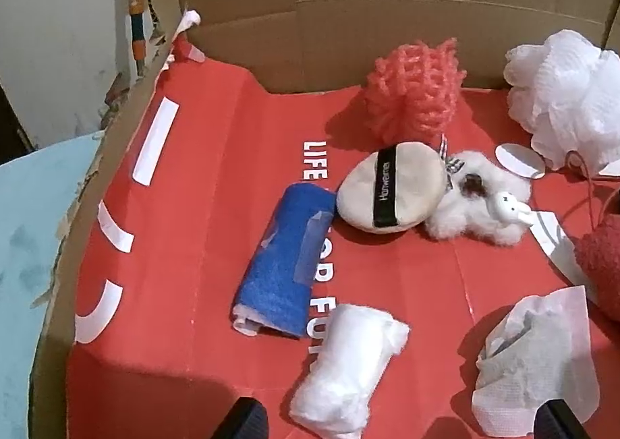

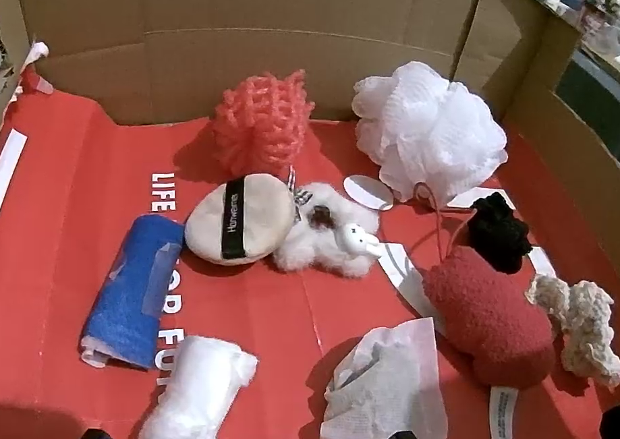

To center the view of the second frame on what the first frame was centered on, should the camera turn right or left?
Left.

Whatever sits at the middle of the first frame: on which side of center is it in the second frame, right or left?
Left.

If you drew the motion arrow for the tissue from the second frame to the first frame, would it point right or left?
Right.

